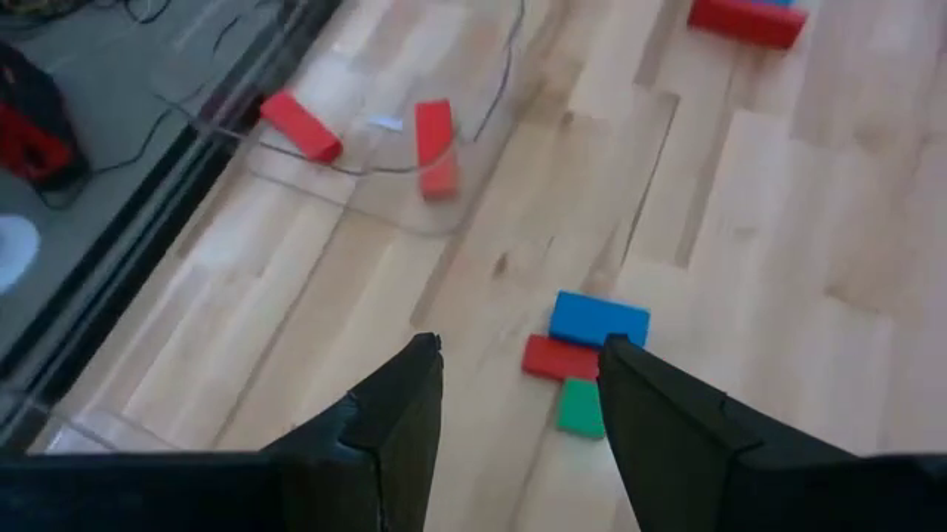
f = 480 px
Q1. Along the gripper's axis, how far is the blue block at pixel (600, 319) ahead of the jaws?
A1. Approximately 18.2 centimeters.

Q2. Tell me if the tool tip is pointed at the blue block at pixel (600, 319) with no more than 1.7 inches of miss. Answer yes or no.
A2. no

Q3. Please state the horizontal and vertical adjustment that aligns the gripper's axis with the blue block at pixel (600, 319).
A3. Right by 6.7 centimeters and down by 7.9 centimeters.

